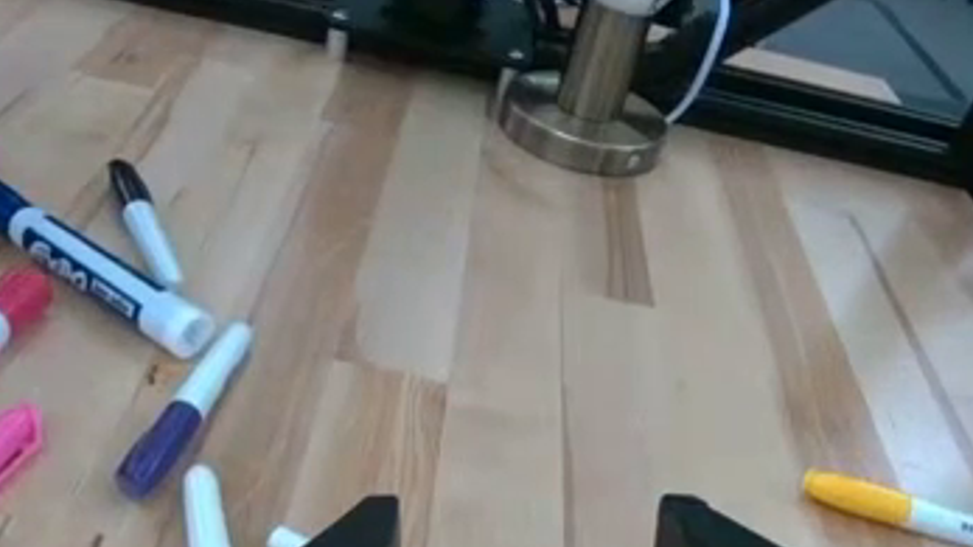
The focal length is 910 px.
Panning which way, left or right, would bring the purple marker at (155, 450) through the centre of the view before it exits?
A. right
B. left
B
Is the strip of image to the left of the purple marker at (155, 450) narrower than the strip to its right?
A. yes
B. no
A
